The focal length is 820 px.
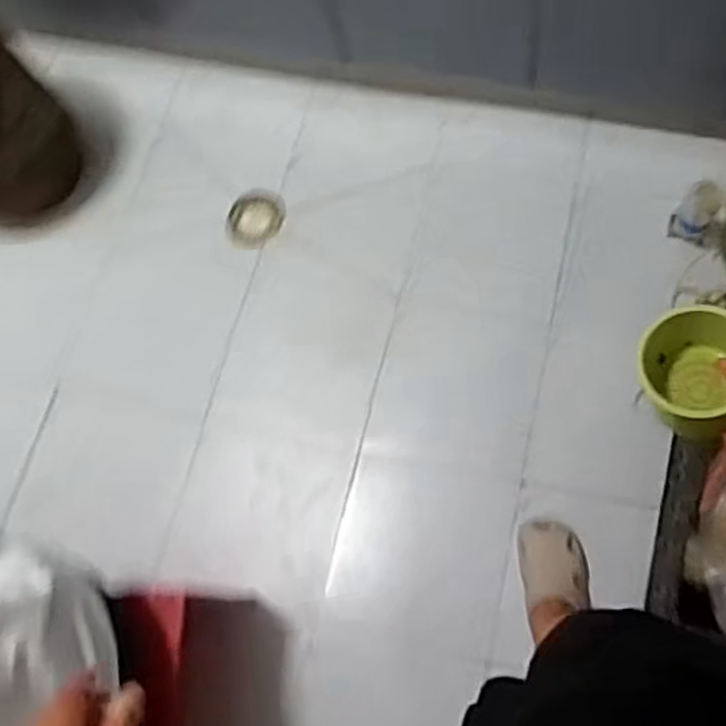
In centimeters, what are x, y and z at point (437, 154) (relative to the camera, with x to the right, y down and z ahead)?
(16.1, -44.4, 169.7)

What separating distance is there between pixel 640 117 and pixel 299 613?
114.2cm

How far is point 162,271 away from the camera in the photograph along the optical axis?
1.76 meters

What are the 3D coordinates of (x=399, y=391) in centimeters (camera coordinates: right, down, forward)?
(7.7, 4.9, 158.5)

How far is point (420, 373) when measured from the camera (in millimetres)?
1578

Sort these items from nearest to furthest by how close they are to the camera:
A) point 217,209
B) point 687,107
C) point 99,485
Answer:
point 687,107
point 99,485
point 217,209

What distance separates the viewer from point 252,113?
1847 millimetres

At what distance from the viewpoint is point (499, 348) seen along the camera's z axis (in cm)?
157.6

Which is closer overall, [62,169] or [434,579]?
[434,579]

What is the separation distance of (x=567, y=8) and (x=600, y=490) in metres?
0.89

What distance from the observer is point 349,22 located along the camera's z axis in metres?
1.57

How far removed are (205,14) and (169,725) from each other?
1.38 m

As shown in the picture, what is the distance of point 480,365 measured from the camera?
1.56 meters

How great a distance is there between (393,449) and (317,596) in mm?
288

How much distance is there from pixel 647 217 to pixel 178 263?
96.1 centimetres

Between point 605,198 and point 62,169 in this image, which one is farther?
point 62,169

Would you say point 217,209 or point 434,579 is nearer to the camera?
point 434,579

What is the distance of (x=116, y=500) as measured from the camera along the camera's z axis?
1602 mm

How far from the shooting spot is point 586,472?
150.8 cm

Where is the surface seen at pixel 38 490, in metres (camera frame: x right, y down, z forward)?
(-0.583, 0.226, 1.652)

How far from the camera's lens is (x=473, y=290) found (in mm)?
1601

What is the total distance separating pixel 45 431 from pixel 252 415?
1.323ft

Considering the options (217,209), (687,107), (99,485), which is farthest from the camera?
(217,209)
